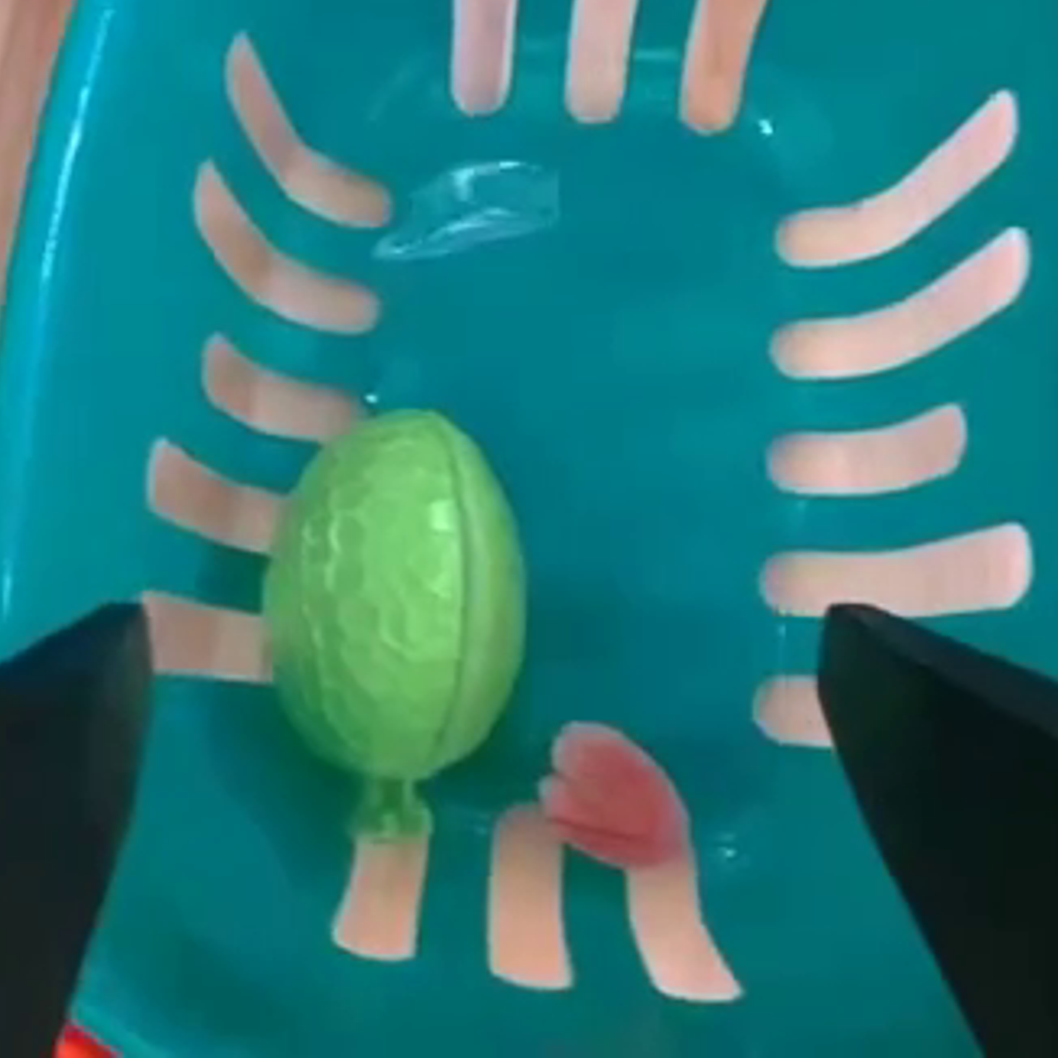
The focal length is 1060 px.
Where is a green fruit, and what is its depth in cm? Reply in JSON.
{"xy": [397, 556], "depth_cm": 18.2}
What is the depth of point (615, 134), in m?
0.249
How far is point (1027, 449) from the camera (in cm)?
17.0
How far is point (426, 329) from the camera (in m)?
0.242
